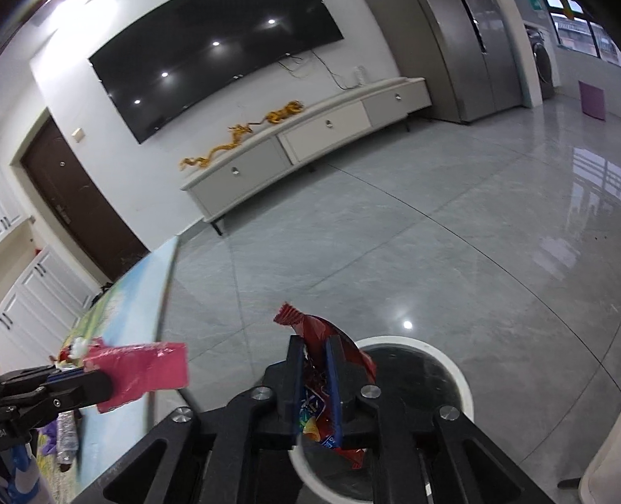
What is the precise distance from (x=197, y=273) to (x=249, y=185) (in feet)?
2.001

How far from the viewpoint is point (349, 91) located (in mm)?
1653

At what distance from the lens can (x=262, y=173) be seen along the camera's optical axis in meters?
1.502

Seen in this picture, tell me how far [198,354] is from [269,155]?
1153 millimetres

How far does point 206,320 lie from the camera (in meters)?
1.018

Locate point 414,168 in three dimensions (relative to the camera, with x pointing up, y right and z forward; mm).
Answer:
(458, 550, 1239)

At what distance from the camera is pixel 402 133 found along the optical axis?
5.434 ft

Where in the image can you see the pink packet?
[149,370]

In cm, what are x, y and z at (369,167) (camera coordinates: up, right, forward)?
(50.6, 34.2, 143.5)

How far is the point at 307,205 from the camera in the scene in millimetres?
1373

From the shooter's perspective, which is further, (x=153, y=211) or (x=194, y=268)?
(x=153, y=211)

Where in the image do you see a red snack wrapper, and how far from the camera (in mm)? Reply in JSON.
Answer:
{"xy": [316, 328], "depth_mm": 120}

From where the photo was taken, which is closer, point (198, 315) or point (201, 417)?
point (201, 417)

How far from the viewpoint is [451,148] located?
1.266 metres

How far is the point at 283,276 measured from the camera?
39.85 inches

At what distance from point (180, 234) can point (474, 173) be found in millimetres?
1942

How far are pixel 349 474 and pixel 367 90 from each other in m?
1.867

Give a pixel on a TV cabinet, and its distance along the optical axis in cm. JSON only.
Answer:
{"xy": [316, 134], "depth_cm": 148.8}

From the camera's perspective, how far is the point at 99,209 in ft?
6.179

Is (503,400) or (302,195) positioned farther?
(302,195)
